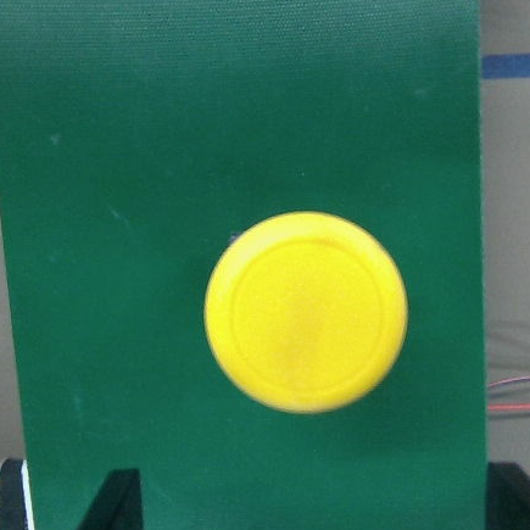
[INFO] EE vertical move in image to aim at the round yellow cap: Up
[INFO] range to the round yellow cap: 14.2 cm
